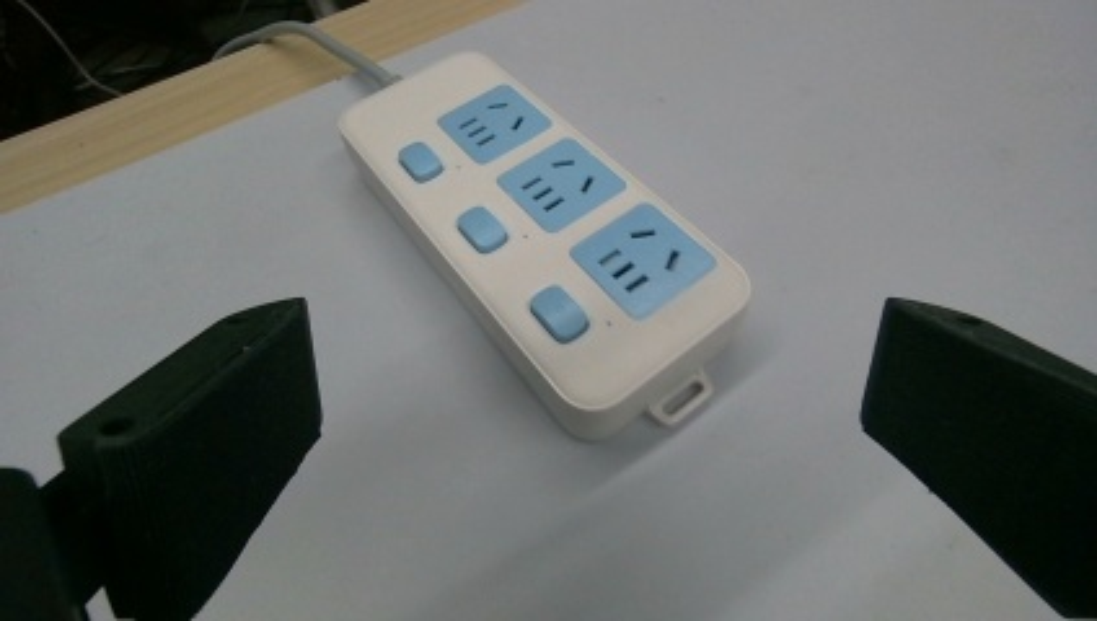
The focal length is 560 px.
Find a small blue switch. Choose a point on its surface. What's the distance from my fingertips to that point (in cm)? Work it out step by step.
Where the fingertips would meet: at (596, 348), depth ≈ 11.4 cm
Small blue switch: at (557, 311), depth ≈ 16.6 cm
Forward = object depth − fingertip depth = 16.6 − 11.4 = 5.2 cm
Right of the fingertips ≈ -0.7 cm
Down from the fingertips ≈ -0.7 cm
Total distance = √(forward² + right² + down²) = √(5.2² + (-0.7)² + (-0.7)²) = 5.3 cm
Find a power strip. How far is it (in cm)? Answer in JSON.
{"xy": [604, 293], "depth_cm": 17.0}
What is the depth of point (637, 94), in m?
0.260
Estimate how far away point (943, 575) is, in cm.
14.9
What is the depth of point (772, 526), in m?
0.159
